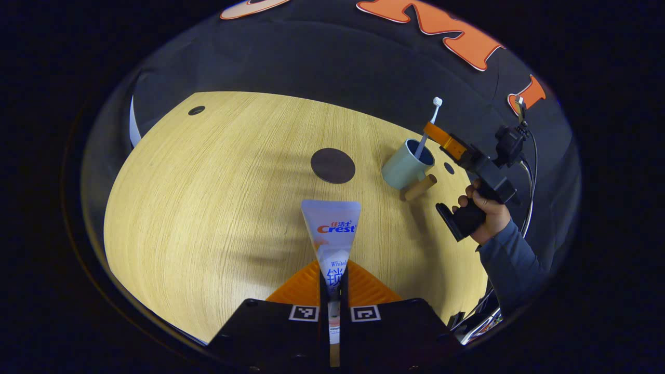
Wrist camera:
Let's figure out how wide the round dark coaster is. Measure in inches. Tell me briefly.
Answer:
Just about 3.9 inches.
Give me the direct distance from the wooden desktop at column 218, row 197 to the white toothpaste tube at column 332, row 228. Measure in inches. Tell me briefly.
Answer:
It comes to 9.2 inches.
